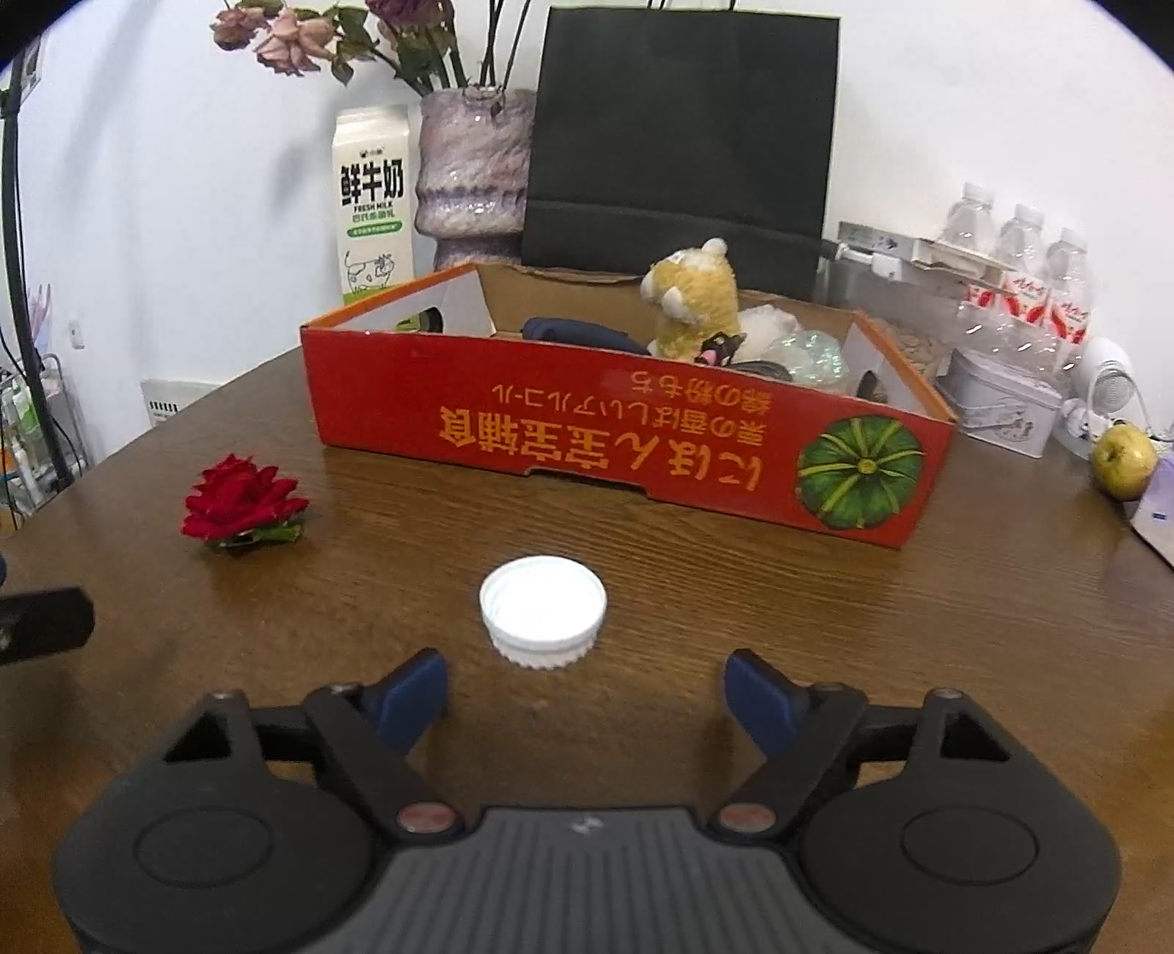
Operator: In the wrist camera's frame, what's the left/right, up/down and forward/back translation from the tin located at <1002, 408> to the yellow plush toy located at <690, 301>? A rough figure will do.
Robot: 28 cm to the left / 4 cm up / 5 cm back
Operator: Against the white bottle cap located at <544, 621>, is the yellow plush toy farther from or nearer to the camera? Reply farther or closer.
Robot: Farther
Operator: If the robot picked up the red cardboard box located at <624, 448> and set it down at the tin located at <1002, 408>, would the object move farther from the camera or closer to the camera?
Robot: Farther
Operator: Across the image, toward the tin located at <1002, 408>, which way does the red cardboard box located at <624, 448> need to go? Left or right?
Robot: Right
Operator: Is the white bottle cap located at <544, 621> over 1.8 cm across? Yes or no?
Robot: Yes
